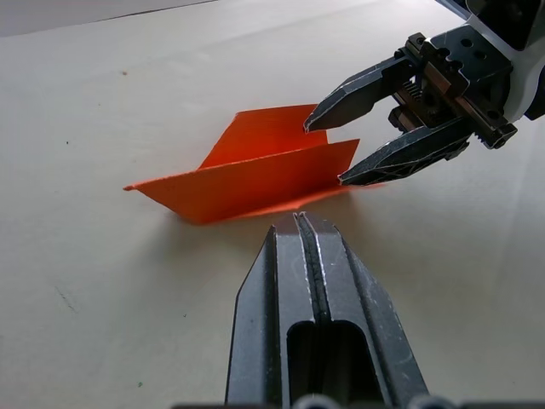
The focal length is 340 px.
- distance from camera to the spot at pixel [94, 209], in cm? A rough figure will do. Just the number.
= 17
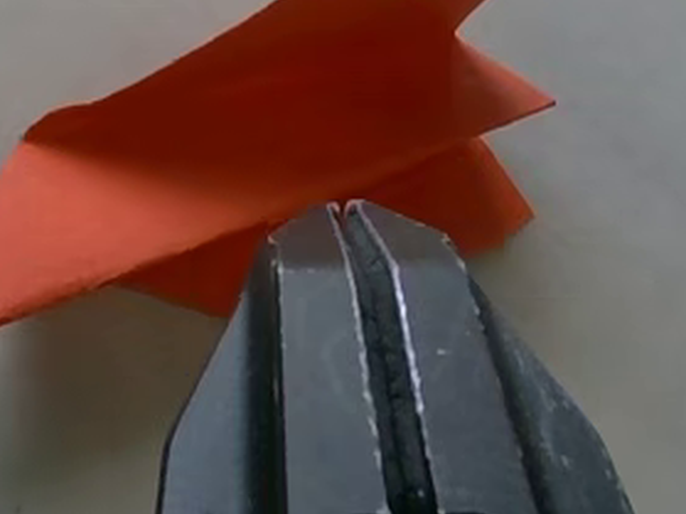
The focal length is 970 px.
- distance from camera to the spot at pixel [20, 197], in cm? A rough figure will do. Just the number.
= 16
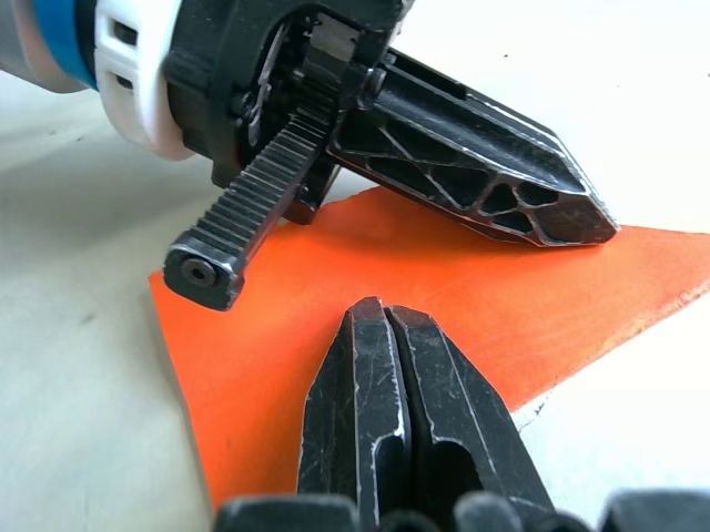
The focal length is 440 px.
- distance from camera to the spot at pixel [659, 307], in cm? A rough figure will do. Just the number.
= 10
